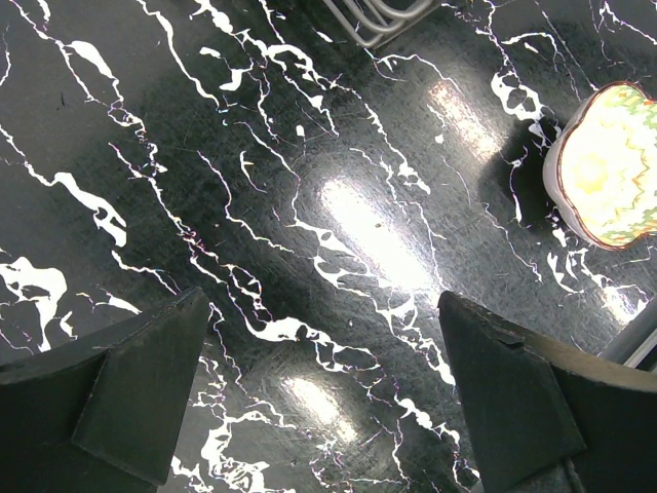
Q1. Would a 30 centimetres advance of the TCP along its approach vector fall short of the scalloped yellowish bowl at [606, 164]? Return a boolean.
A1. False

Q2. Lateral shift needed to align the end effector with the scalloped yellowish bowl? (in cm) Digits only. Use signs: + is right.
A2. +19.0

